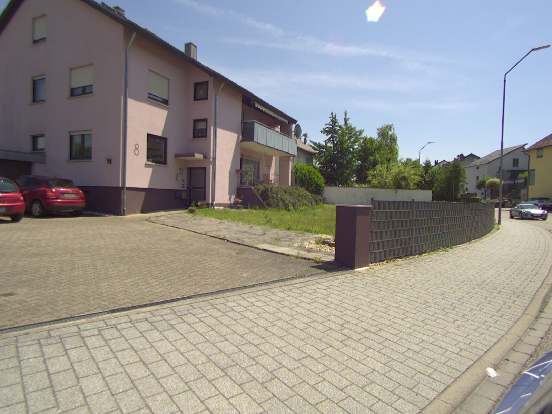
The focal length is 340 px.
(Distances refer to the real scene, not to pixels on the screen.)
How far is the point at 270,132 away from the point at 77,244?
15640 millimetres

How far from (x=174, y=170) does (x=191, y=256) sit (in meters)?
11.3

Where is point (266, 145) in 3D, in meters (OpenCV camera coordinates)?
(-0.63, -3.71, 21.36)

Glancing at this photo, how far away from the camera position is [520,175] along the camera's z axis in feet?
206

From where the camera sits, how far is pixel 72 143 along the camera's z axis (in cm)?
1576

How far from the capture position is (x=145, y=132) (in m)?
15.4

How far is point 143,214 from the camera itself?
15.0m

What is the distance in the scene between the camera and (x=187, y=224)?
39.9 ft

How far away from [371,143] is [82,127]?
30.8 m

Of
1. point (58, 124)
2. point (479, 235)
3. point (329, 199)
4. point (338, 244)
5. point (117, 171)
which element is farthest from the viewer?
point (329, 199)

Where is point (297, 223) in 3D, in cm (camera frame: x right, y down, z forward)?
(77, 58, 1246)

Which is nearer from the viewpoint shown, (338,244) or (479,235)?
(338,244)

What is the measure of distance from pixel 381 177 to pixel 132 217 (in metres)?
23.6

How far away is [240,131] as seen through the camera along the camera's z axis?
2010 cm

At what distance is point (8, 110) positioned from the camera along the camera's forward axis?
17591 mm

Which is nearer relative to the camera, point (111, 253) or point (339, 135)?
point (111, 253)

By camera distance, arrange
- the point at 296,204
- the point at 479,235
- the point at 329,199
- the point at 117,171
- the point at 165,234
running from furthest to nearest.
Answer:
1. the point at 329,199
2. the point at 296,204
3. the point at 117,171
4. the point at 479,235
5. the point at 165,234

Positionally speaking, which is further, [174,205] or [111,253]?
[174,205]

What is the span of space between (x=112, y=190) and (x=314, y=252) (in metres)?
10.5

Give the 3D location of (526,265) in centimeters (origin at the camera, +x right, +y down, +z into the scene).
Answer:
(535, 120, 759)

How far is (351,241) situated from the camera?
651 centimetres

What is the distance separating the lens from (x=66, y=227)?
1014 centimetres

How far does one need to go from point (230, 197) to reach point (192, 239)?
10.3 m
